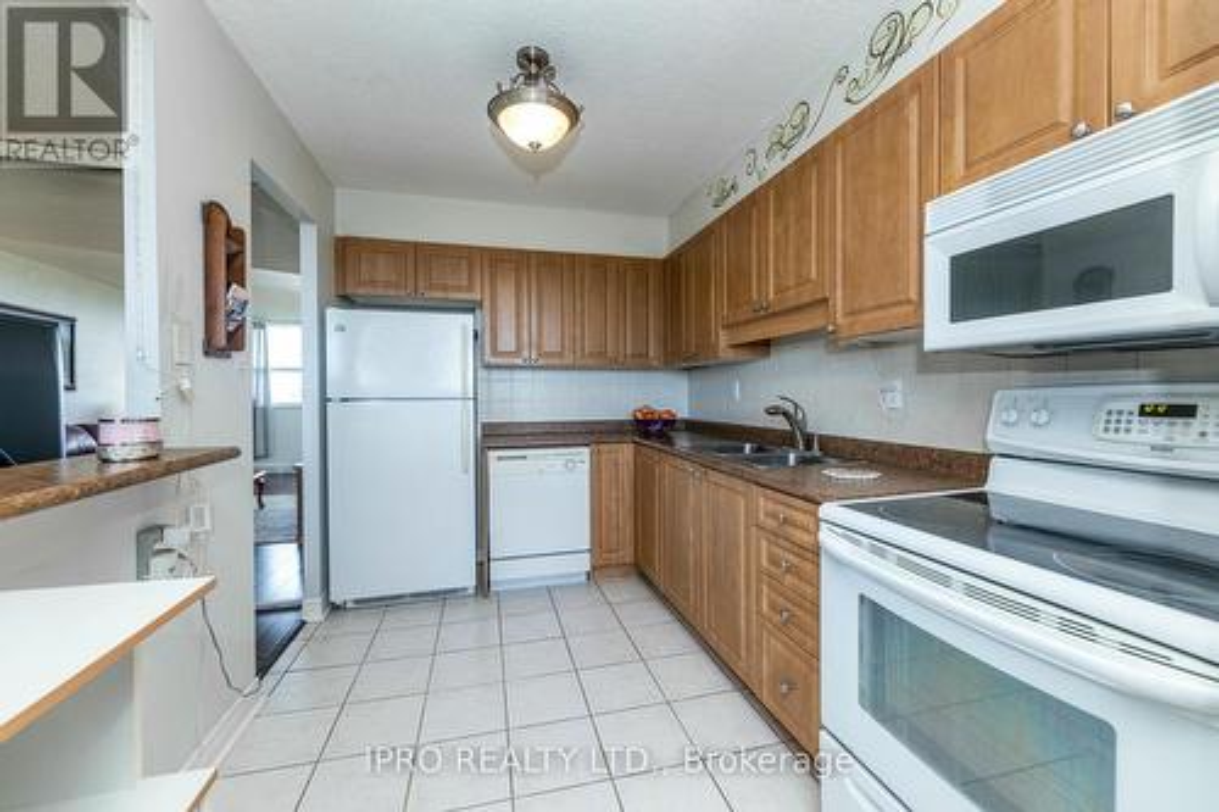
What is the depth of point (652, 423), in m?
3.69
